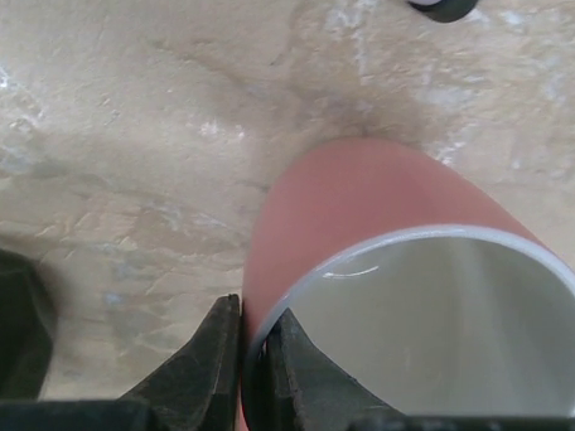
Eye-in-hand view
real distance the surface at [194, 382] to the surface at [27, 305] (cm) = 15.4
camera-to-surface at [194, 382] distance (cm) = 8.6
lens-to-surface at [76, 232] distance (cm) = 22.0
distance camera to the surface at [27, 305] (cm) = 21.1
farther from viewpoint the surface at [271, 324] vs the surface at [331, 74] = surface at [331, 74]
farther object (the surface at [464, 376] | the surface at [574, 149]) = surface at [574, 149]
